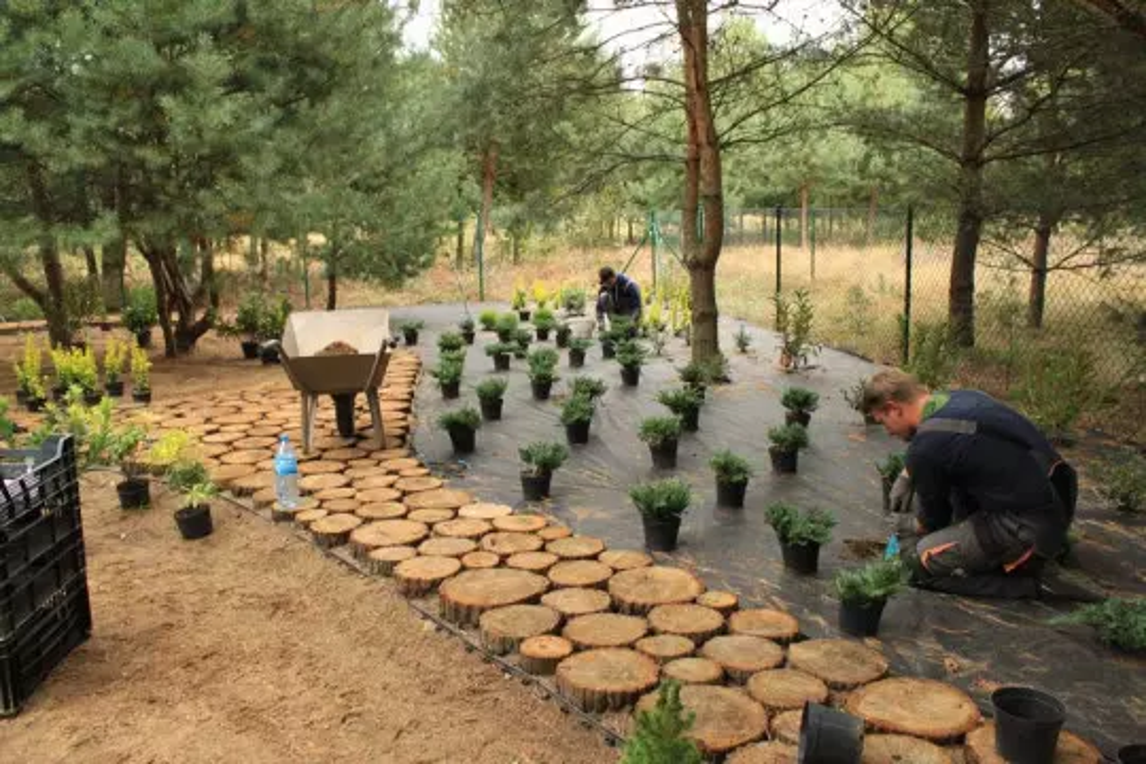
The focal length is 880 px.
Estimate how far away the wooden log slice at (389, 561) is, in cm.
396.1
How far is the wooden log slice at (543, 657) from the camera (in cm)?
305.9
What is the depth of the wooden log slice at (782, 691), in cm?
278.9
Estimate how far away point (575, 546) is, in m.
3.991
